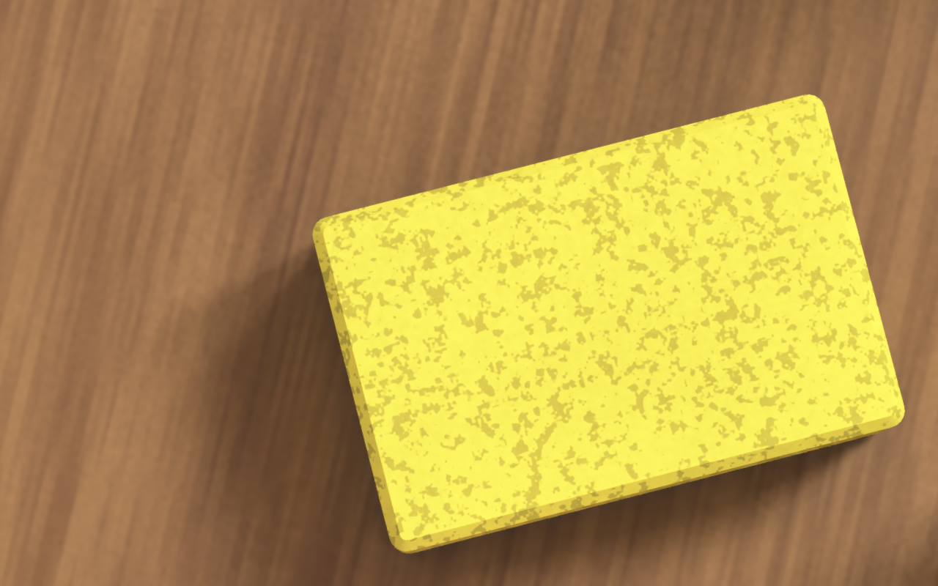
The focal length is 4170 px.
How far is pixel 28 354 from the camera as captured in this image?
792mm

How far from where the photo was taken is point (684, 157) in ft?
2.48

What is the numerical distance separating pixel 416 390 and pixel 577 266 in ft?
0.12

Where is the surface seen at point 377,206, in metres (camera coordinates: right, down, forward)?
(-0.017, -0.016, 0.756)

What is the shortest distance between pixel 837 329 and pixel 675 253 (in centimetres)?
3.2

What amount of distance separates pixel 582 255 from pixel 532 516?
0.05 metres

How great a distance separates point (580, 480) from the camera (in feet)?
2.46

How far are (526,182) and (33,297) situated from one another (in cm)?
10.3

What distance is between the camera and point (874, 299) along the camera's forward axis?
755mm

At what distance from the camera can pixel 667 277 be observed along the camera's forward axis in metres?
0.75

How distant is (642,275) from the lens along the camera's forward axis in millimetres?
754

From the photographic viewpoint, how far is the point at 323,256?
0.76 meters

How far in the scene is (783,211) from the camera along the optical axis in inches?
29.71

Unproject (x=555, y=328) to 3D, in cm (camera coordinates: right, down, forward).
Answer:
(1.6, 0.6, 75.3)

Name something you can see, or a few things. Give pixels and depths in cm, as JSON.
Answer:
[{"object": "sponge", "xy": [607, 324], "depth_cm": 75.3}]
